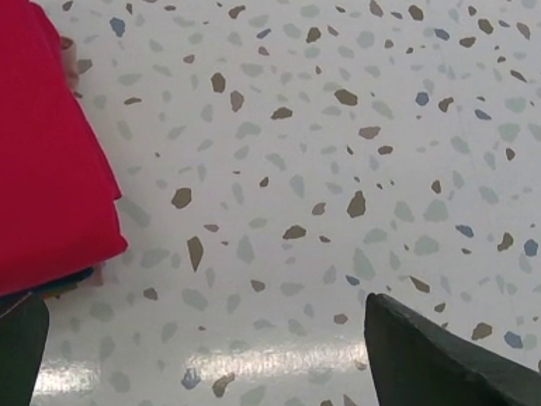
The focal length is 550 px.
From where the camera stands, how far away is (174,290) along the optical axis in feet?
1.289

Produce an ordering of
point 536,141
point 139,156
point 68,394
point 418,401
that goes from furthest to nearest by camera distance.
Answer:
1. point 536,141
2. point 139,156
3. point 68,394
4. point 418,401

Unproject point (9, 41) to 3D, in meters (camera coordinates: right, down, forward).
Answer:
(-0.159, -0.098, 0.323)

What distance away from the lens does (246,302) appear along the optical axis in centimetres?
39.9

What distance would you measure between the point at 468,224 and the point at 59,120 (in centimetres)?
32.7

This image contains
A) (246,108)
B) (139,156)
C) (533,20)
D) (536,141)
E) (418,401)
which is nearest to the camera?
(418,401)

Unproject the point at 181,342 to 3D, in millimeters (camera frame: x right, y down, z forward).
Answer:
(-62, 98, 380)

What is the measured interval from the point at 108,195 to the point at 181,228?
0.111 m

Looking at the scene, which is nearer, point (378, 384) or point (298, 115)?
point (378, 384)

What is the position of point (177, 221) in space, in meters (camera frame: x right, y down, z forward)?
(-0.071, 0.014, 0.415)

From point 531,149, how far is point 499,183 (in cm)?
5.2

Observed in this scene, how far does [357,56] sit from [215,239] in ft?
0.729

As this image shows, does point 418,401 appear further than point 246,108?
No

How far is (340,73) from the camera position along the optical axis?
0.498 meters

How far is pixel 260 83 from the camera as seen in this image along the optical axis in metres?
0.478

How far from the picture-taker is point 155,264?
1.306 ft

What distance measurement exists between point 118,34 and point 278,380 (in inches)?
12.51

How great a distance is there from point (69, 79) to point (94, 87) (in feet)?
0.069

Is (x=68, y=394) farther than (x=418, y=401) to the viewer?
Yes

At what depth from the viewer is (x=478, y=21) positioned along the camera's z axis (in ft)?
1.815

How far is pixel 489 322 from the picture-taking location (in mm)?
428

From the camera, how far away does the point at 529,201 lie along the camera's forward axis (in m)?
0.480

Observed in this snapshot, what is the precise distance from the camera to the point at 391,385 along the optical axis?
127 mm
